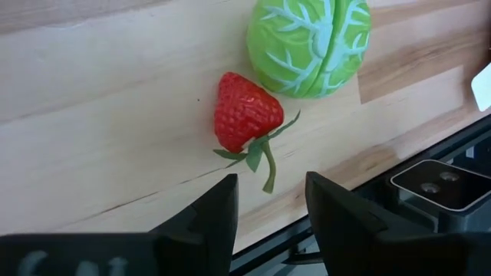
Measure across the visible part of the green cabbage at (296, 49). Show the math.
True span ≈ 4.8 cm
Opposite edges: (248, 49), (366, 49)
Span in the image = 366 - 248 = 118 px
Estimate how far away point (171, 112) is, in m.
0.112
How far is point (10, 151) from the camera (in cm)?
9.1
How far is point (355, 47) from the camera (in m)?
0.097
